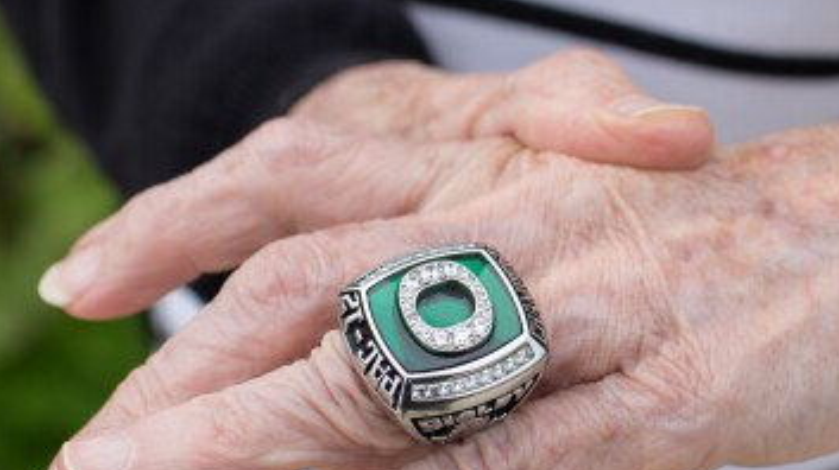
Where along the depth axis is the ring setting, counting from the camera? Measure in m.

0.435 m

